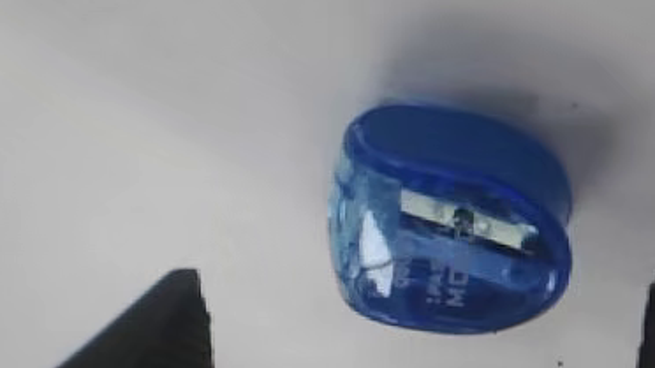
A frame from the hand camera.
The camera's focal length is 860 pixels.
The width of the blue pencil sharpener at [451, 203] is 3.9 centimeters.
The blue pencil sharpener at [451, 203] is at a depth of 13.4 centimeters.
